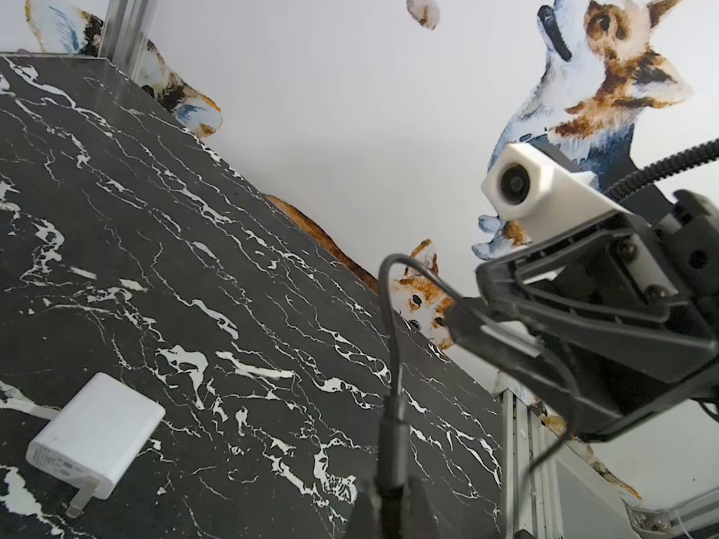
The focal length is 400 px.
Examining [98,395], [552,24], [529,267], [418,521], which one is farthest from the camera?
[552,24]

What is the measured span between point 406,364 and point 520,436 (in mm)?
197

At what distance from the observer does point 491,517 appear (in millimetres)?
419

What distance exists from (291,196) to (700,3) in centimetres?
50.9

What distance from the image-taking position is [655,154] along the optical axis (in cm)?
42.8

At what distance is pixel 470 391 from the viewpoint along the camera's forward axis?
0.54 metres

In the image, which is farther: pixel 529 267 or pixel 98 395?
pixel 98 395

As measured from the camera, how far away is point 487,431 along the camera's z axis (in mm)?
503

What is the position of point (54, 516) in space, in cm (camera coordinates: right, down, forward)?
(-17.0, 13.1, 24.1)

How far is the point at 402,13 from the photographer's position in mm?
467

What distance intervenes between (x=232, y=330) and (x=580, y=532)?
1.551 feet

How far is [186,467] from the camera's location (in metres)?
0.29

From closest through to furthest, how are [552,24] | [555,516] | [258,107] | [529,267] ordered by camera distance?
[529,267] → [552,24] → [555,516] → [258,107]

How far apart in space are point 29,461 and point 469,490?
37.4 centimetres

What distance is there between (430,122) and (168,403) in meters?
0.40

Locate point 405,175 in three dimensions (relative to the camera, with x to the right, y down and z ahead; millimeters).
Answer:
(62, -117, 531)

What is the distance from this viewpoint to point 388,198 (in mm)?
549

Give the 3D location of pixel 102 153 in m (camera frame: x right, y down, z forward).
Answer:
(-0.263, -0.112, 0.440)

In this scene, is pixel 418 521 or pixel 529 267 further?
pixel 529 267

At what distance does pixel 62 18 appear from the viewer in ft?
1.71

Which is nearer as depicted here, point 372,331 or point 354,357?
point 354,357

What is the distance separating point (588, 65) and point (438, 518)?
46.9cm

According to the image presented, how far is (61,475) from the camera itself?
0.25 meters
